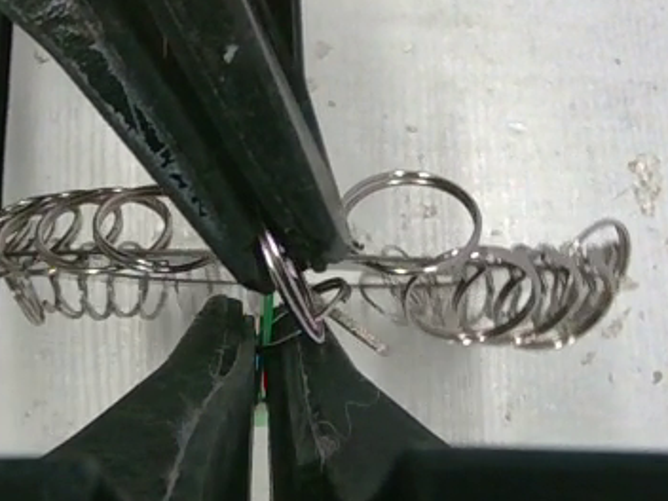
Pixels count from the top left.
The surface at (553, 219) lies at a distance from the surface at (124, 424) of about 22.2 centimeters.
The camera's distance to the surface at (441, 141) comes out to 29.1 centimeters.
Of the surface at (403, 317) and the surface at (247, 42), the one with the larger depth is the surface at (403, 317).
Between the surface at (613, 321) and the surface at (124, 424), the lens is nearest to the surface at (124, 424).
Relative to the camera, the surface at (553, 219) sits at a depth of 28.6 centimeters.
